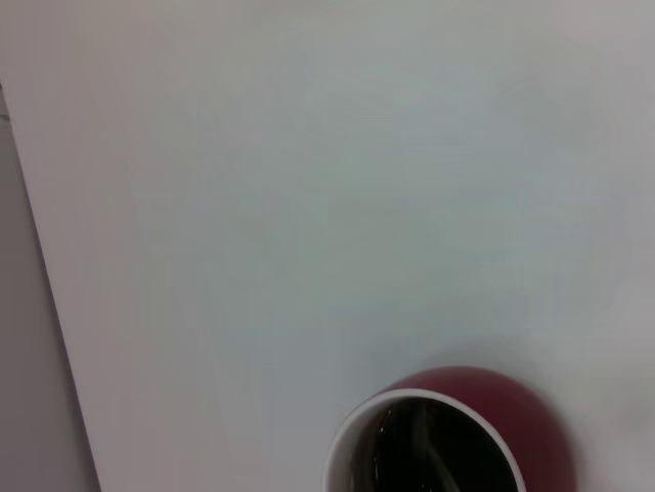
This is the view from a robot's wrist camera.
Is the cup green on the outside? No, it's red.
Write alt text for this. Red cup with a white rim on a pale surface, viewed from above.
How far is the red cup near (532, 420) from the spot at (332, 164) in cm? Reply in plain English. Approximately 17.4 cm.
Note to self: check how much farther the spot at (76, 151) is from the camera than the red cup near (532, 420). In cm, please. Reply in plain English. Approximately 18.7 cm.
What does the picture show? A red cup with a white rim and dark contents stands on a plain, pale surface, seen from above.
